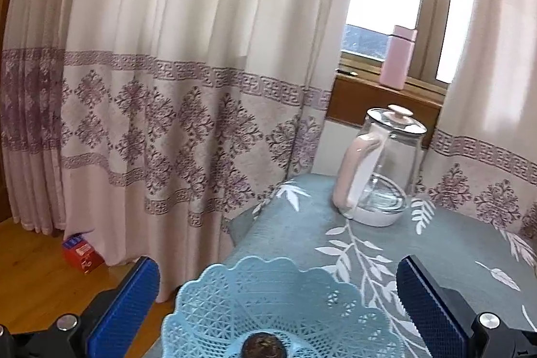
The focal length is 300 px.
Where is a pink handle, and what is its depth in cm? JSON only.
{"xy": [368, 142], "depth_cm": 44.2}
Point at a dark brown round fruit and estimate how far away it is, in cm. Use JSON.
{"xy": [263, 353], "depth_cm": 23.1}
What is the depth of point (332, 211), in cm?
53.0
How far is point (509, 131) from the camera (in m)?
0.552
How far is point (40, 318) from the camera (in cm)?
78.0
